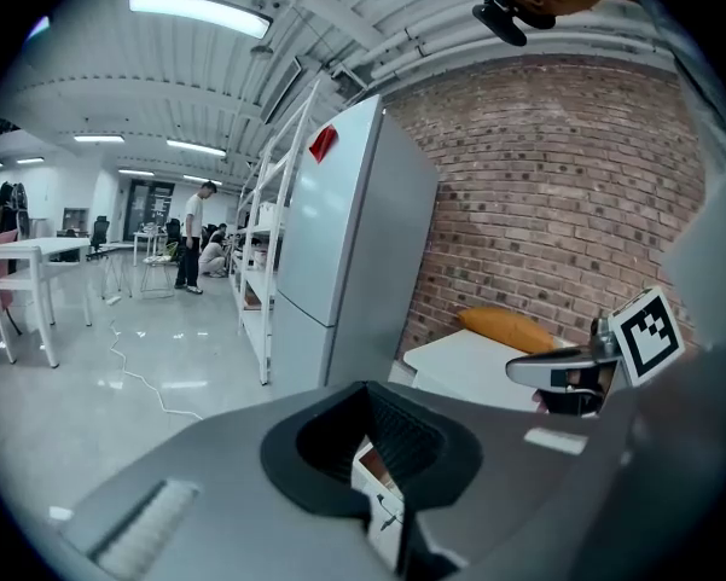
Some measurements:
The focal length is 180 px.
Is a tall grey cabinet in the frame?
Yep

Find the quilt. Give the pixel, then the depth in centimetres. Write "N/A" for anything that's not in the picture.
N/A

